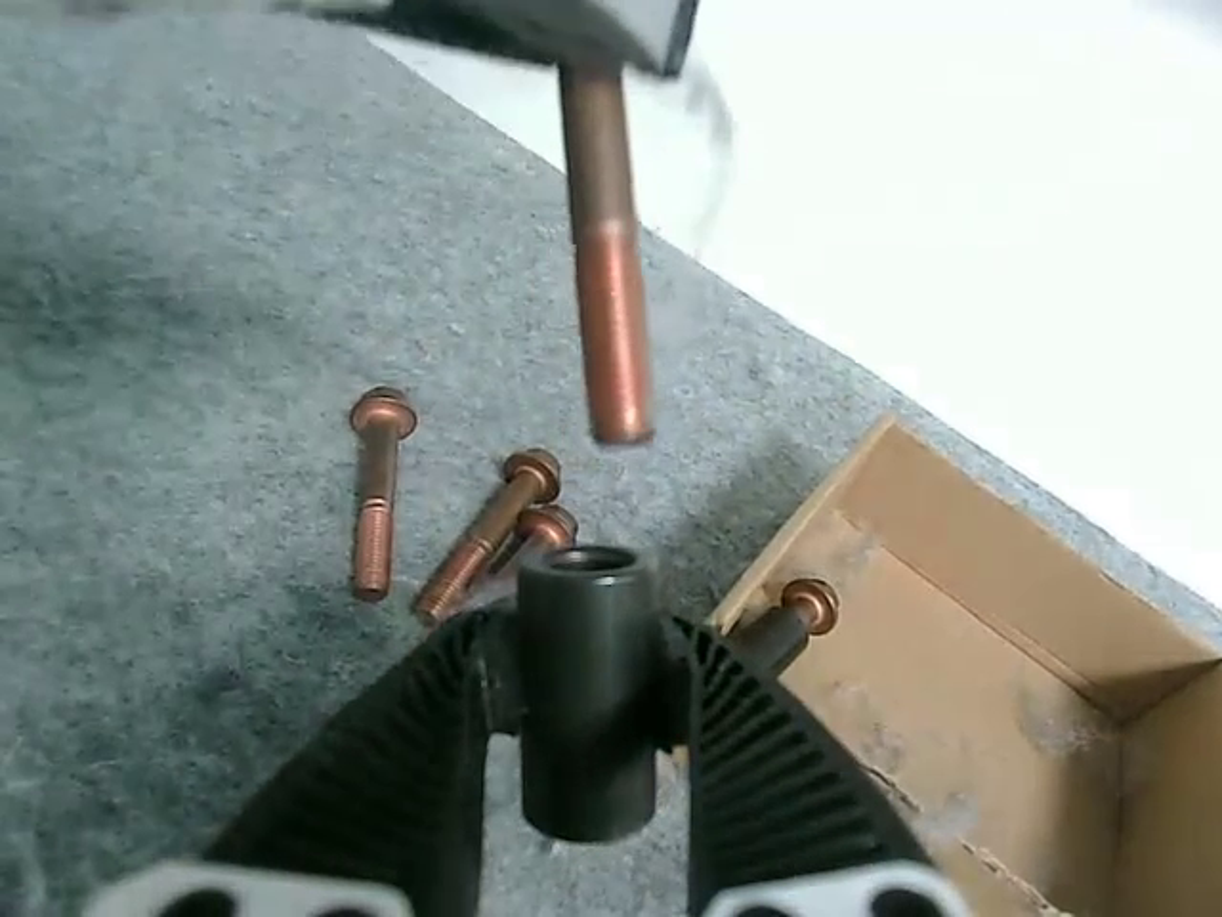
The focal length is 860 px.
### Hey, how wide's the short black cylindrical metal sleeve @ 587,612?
0.017 meters

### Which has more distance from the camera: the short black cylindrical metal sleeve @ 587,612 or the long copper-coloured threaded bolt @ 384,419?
the long copper-coloured threaded bolt

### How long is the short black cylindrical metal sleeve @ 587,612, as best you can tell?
0.039 meters

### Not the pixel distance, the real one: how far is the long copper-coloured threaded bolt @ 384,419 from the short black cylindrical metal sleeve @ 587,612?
0.187 meters

